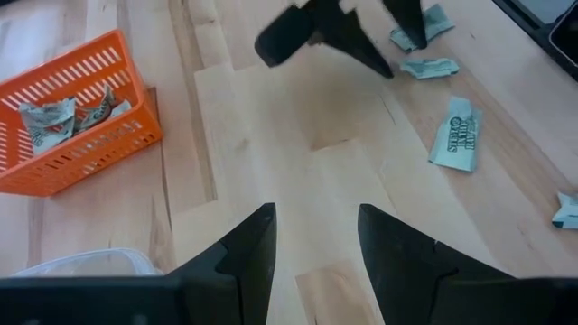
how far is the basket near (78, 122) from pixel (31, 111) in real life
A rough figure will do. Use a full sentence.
A straight line from pixel (31, 111) to the basket near (78, 122) would be 39 mm long.
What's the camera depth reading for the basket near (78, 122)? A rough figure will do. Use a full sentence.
Measured from the camera, the basket near (78, 122) is 294 mm away.
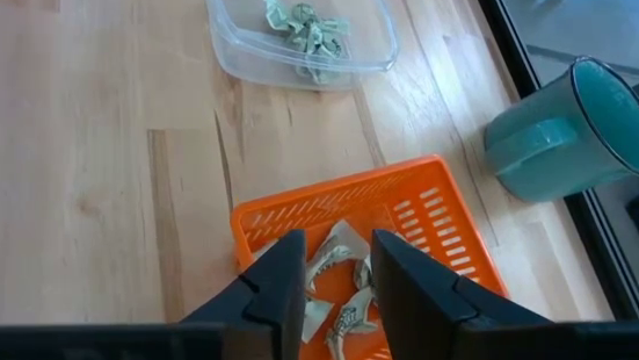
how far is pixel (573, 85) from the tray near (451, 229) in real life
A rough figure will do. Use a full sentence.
A straight line from the tray near (451, 229) to pixel (573, 85) would be 160 mm long.
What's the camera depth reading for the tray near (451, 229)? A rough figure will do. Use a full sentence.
Measured from the camera, the tray near (451, 229) is 252 mm away.
